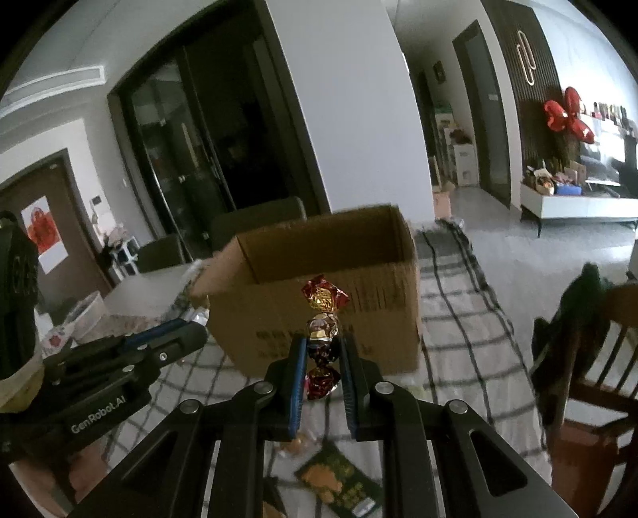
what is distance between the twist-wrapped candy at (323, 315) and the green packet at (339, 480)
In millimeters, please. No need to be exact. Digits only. 172
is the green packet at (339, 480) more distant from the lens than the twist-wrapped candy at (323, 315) Yes
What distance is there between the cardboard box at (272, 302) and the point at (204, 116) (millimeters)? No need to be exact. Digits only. 1744
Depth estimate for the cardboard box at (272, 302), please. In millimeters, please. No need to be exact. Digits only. 217
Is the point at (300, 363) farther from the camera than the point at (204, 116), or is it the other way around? point at (204, 116)
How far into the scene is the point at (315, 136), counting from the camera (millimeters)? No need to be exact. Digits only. 1182
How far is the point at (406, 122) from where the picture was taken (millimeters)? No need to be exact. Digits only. 1052
